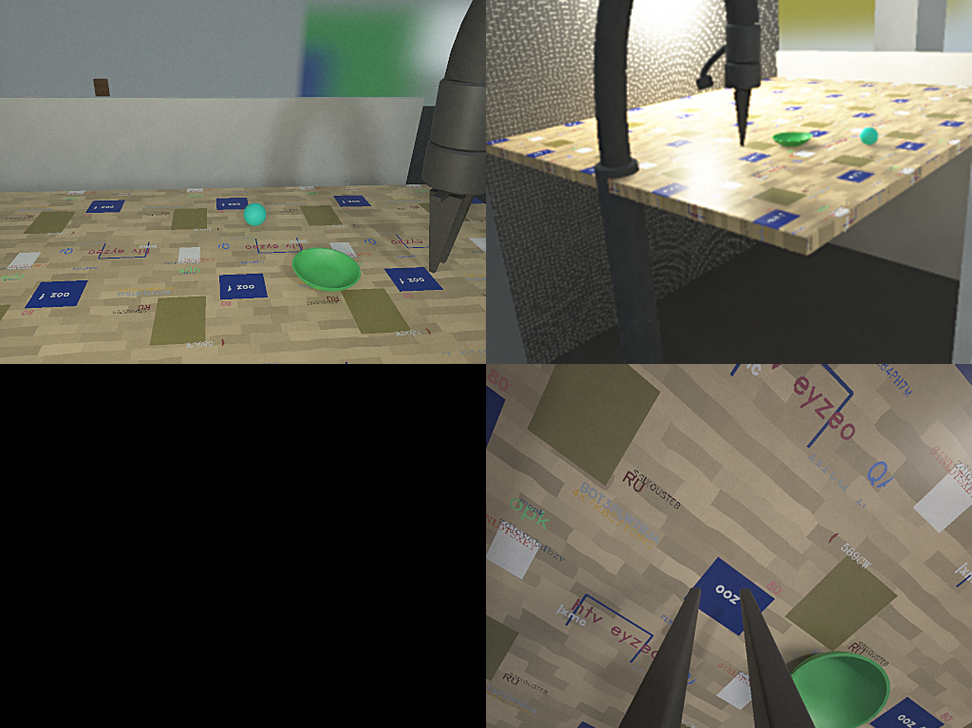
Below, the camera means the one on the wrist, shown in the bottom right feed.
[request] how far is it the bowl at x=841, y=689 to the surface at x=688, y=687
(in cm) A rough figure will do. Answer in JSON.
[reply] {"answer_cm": 15}
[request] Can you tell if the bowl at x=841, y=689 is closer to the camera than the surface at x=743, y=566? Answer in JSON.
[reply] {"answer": false}
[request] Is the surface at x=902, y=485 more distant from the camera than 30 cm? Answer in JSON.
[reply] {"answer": false}
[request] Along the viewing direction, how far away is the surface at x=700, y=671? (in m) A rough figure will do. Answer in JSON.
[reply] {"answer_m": 0.19}
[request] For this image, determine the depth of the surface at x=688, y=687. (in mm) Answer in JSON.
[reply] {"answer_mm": 196}
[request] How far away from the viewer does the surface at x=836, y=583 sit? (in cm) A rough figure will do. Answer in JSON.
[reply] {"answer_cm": 17}
